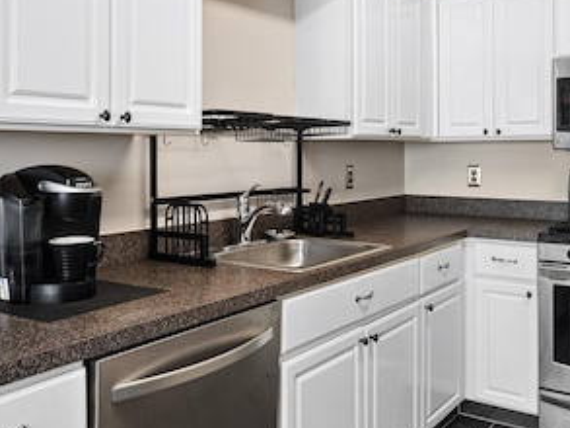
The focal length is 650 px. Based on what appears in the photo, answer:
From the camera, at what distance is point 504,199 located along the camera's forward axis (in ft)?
11.7

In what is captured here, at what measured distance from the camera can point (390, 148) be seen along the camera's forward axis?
379 cm

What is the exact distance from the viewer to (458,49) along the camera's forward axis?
3390 mm

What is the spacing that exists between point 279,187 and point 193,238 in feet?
2.73

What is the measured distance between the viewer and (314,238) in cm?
279

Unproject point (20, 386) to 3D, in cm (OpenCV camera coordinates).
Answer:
(-49, 32, 128)

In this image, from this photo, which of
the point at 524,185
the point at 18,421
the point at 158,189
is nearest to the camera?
the point at 18,421

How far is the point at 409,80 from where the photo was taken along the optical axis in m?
3.27

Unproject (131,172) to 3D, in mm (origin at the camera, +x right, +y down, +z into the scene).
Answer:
(-523, -148, 2263)

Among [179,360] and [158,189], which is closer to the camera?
[179,360]

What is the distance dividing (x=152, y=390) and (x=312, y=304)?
2.11 ft

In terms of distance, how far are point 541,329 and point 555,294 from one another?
179 millimetres

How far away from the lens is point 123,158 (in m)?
2.24

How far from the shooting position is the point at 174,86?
2005 millimetres

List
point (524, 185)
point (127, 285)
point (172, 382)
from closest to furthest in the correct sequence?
point (172, 382), point (127, 285), point (524, 185)

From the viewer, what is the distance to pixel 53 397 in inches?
52.7

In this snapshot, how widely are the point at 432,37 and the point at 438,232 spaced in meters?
1.17

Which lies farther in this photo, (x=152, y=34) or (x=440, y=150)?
(x=440, y=150)

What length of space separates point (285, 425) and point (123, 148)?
1.04m

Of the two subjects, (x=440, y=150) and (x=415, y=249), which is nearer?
(x=415, y=249)

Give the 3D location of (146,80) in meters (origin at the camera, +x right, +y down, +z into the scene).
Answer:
(-0.40, -0.39, 1.92)

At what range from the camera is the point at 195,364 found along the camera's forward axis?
64.0 inches

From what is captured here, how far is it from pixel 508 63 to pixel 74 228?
2378mm
